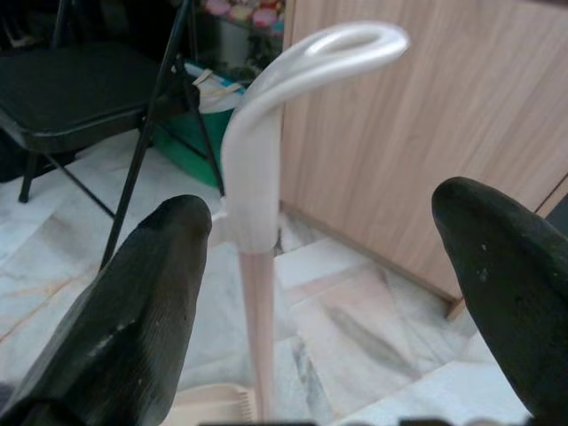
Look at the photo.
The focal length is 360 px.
Tell which is farther away: pixel <252, 319> or pixel <417, 382>.
pixel <417, 382>

How far back from the lens is pixel <396, 241>? Report lengths in cm.
86.5 cm

What's the z-distance of pixel <436, 201> from the camera? Report lengths in cm.
10.4 cm

how far away is pixel <40, 270> from the camera in this shot
Report lengths in cm.
87.7 cm

Could you tell me how far apart pixel <436, 201> and pixel <40, 270> really are? Report lengths in cm.
102.1 cm

depth from camera for pixel <207, 374>
Report lengths in cm.
74.6 cm

Tell me how far it is between pixel <417, 382> and pixel <247, 228>. Report lengths in cm.
80.4 cm

